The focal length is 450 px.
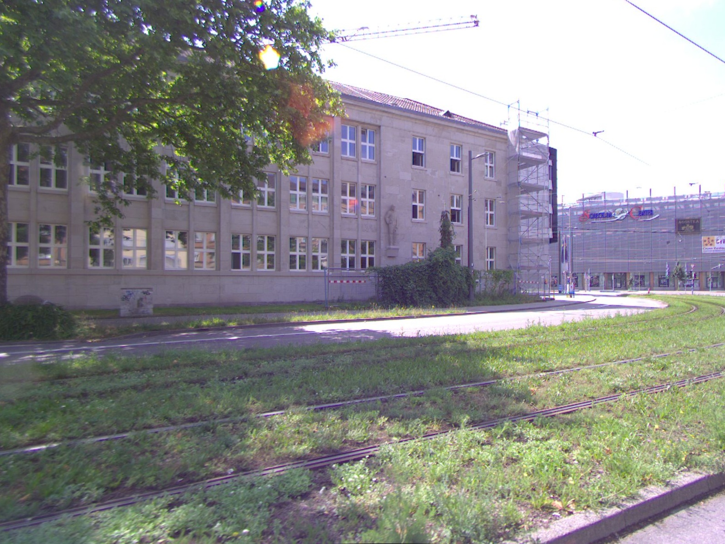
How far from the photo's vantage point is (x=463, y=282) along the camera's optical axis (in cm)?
2550

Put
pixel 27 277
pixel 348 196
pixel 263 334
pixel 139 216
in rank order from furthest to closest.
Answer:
pixel 348 196 > pixel 139 216 > pixel 27 277 > pixel 263 334

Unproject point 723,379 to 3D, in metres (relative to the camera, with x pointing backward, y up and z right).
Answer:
(-5.78, -1.40, 4.90)

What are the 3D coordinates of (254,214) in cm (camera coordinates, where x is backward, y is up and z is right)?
(-2567, 315, -605)

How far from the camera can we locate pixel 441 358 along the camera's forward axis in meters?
7.43

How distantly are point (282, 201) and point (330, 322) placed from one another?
1201 cm

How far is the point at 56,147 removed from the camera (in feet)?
63.7

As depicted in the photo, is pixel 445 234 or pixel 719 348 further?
pixel 445 234

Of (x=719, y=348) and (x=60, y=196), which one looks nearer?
(x=719, y=348)

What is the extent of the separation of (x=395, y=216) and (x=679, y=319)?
17.3 m

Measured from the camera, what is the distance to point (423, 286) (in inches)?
944

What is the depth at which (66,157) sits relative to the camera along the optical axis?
21766 mm

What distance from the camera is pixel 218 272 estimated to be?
80.0ft

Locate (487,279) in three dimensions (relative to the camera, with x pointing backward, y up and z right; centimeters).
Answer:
(-3314, -59, 945)

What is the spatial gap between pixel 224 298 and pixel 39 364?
1752 cm

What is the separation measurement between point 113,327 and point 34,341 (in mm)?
1852

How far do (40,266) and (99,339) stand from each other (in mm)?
11578

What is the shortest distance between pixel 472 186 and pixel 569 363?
27.0m

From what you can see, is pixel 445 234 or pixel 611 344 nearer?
pixel 611 344

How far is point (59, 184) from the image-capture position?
26522 millimetres

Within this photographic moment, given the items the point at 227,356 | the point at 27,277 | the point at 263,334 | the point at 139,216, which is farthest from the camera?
the point at 139,216

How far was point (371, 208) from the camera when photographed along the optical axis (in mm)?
31114

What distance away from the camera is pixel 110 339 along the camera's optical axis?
1217cm
